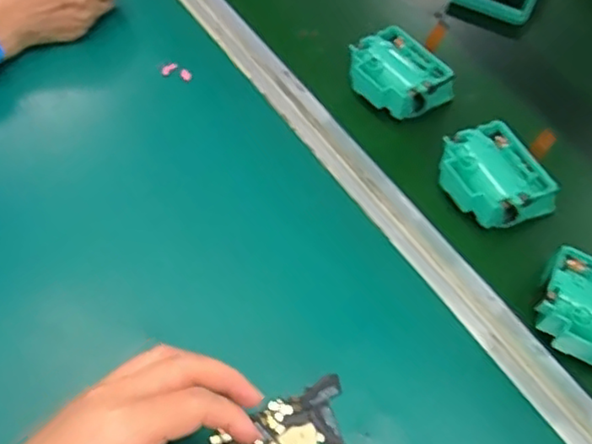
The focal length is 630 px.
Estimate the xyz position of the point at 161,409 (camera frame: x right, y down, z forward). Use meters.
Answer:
(-0.065, 0.090, 0.301)

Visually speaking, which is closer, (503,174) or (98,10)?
(503,174)

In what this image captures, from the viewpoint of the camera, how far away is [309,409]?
0.387 m

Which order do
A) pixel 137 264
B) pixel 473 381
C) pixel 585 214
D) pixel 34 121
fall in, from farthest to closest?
pixel 585 214 → pixel 137 264 → pixel 34 121 → pixel 473 381

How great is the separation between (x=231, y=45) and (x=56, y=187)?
216 millimetres

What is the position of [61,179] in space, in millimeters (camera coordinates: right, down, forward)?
(-224, -41, 599)

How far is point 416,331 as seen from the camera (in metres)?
0.433

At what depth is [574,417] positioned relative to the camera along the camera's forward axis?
15.48 inches

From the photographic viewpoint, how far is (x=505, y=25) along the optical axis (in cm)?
64.3

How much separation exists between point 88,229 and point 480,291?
1.302 ft

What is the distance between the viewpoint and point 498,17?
64.1 cm

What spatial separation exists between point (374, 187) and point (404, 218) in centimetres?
3.4

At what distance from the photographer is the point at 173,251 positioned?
682 millimetres

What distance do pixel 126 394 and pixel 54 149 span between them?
33.3 centimetres

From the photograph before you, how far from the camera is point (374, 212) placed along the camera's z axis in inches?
18.89

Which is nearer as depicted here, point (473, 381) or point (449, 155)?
point (473, 381)

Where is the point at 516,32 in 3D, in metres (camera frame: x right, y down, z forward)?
(0.226, -0.194, 0.644)

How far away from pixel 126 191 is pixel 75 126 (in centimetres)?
9.3

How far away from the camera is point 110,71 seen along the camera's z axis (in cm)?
55.0

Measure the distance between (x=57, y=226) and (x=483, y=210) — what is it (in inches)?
16.26

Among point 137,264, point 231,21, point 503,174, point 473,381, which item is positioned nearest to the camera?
point 473,381

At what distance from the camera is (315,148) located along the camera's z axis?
513 millimetres

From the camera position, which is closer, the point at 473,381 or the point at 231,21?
the point at 473,381
